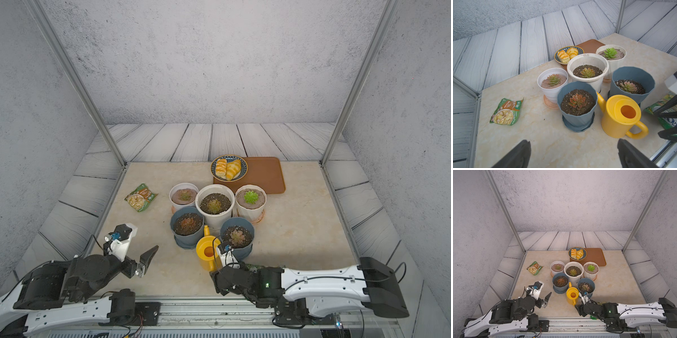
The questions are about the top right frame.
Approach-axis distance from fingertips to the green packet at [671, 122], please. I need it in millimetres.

184 millimetres

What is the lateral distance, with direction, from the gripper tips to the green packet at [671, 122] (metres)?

Right: 0.357 metres

